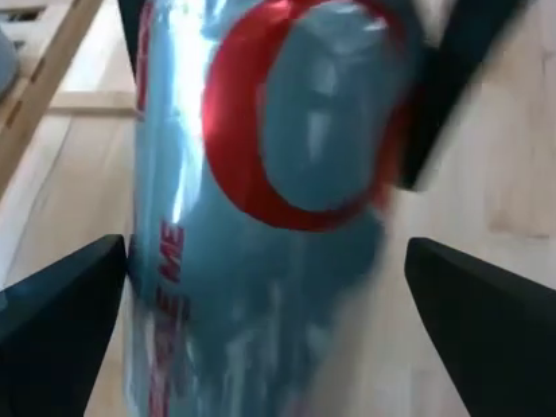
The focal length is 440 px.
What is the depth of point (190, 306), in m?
0.079
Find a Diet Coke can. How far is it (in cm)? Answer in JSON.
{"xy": [282, 38], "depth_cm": 6.9}
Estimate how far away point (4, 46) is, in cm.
20.1
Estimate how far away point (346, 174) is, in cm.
7.6
